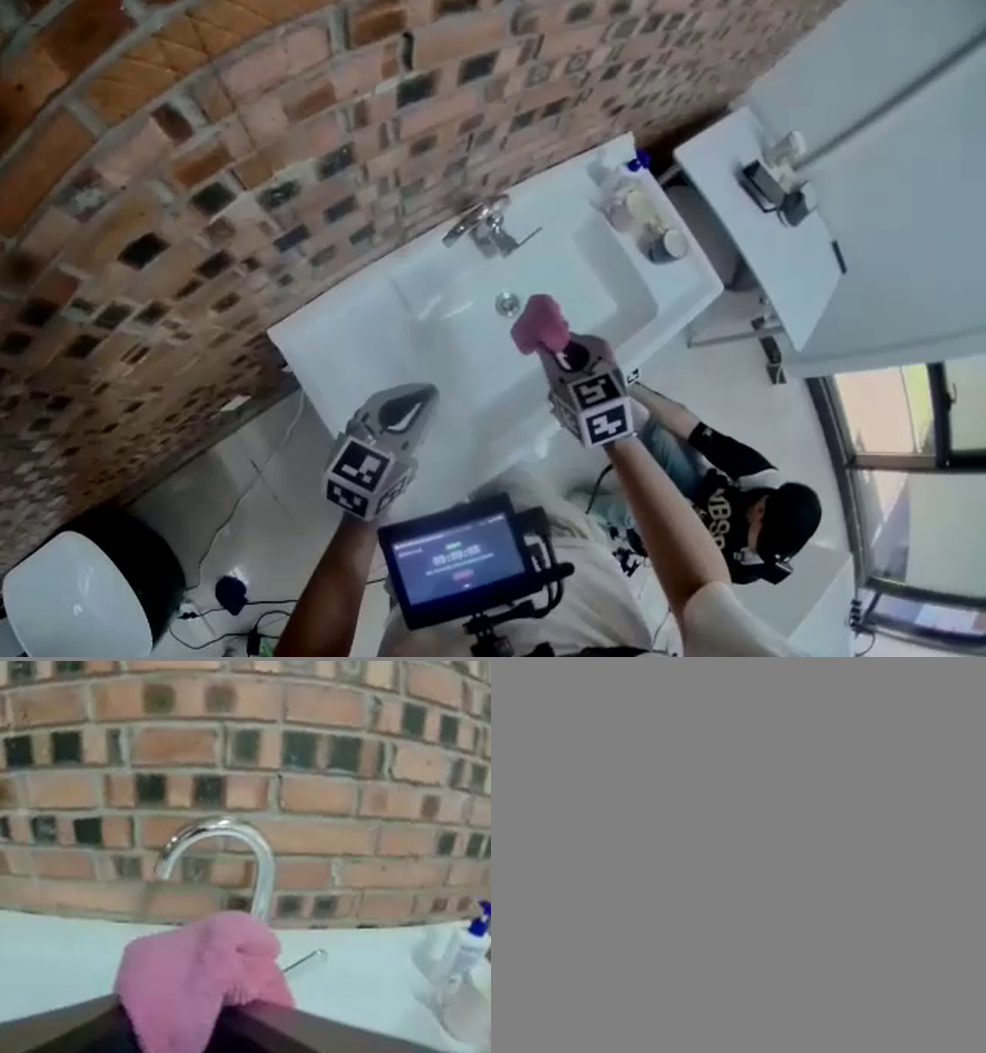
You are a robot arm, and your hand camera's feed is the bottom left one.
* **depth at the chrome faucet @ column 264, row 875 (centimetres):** 34
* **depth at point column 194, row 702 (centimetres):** 31
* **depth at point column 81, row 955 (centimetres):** 39
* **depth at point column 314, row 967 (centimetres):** 46
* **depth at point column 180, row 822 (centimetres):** 38
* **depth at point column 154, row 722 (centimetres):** 31
